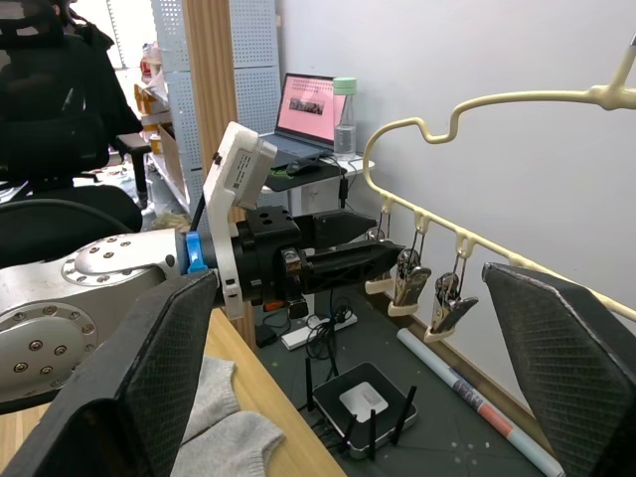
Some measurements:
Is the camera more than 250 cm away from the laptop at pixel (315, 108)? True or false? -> False
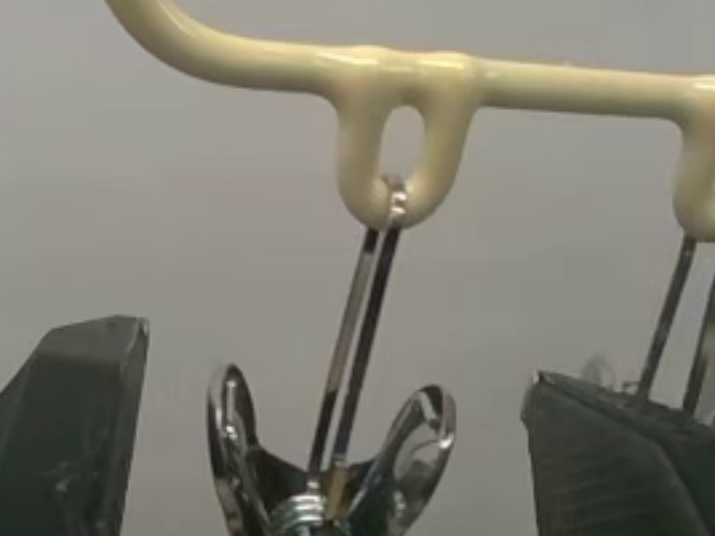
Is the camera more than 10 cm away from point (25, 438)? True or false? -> False
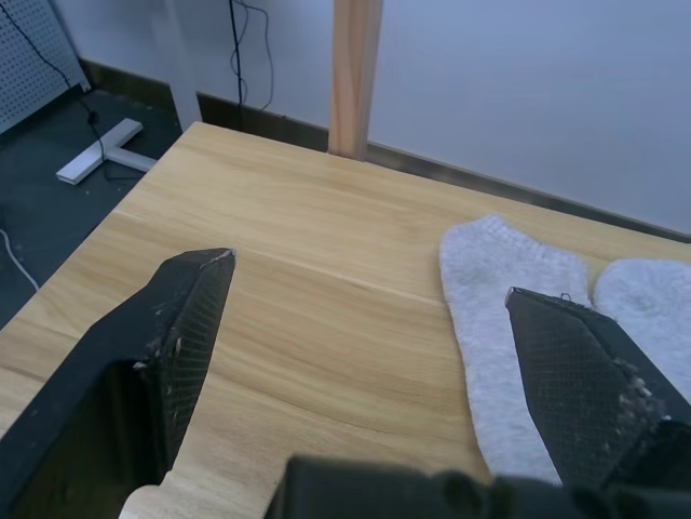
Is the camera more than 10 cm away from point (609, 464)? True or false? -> False
